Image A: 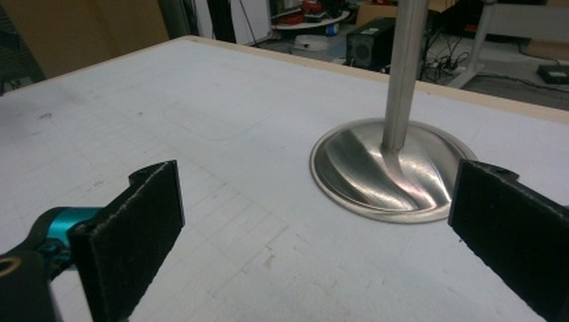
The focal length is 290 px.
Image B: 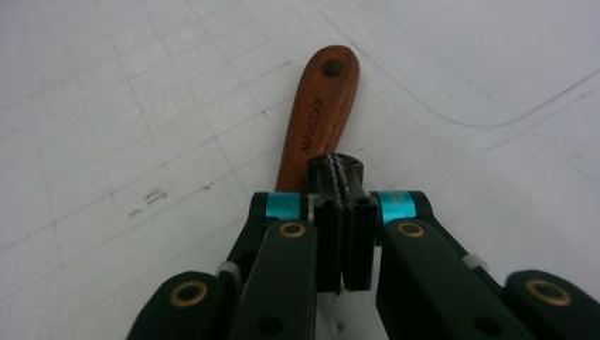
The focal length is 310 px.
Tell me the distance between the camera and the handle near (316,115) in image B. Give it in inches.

4.6 in.

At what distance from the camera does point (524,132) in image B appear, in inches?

4.5 in.

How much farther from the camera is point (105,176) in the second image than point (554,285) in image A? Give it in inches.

2.5 in.

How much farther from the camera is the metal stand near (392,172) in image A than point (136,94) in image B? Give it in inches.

3.3 in.

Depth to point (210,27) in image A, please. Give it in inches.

70.4 in.

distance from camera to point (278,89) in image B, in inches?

5.4 in.

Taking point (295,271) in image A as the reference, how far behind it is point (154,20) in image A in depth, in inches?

64.1 in.

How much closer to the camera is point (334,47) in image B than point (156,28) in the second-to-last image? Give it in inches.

67.3 in.

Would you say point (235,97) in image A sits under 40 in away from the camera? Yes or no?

Yes.

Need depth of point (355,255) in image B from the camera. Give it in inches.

2.9 in.

